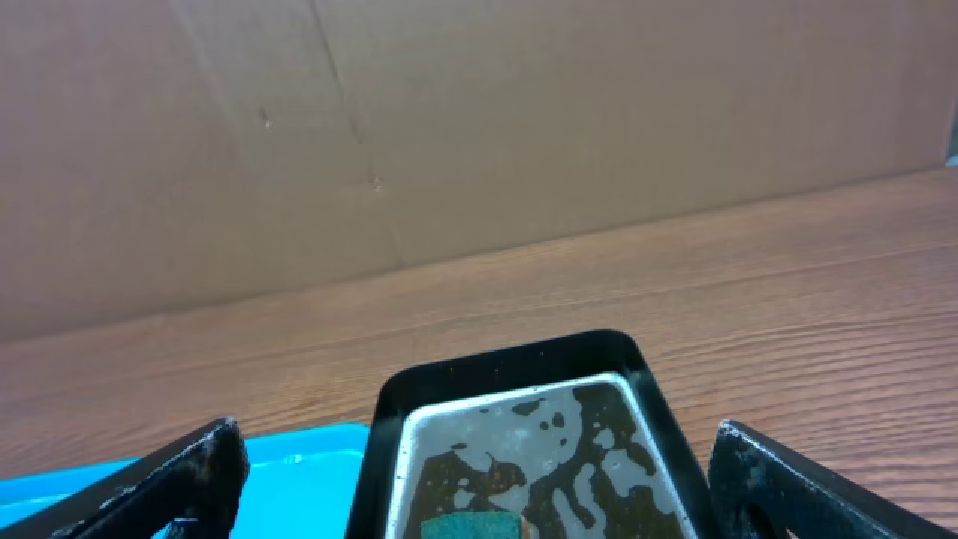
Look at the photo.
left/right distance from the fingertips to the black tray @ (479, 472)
2 mm right.
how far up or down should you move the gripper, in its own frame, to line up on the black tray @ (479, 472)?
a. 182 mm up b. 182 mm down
b
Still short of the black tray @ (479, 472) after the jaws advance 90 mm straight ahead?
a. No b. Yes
b
